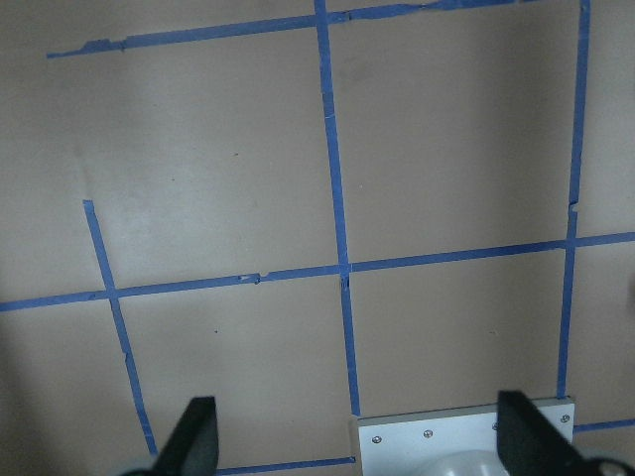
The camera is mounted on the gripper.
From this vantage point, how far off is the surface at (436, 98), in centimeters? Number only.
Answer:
44
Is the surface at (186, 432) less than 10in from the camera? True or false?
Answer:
true
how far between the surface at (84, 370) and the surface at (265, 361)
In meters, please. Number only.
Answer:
0.20
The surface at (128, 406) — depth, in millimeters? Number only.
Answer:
533
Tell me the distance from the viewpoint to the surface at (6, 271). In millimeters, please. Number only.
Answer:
478
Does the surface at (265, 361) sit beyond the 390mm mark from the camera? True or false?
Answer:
true
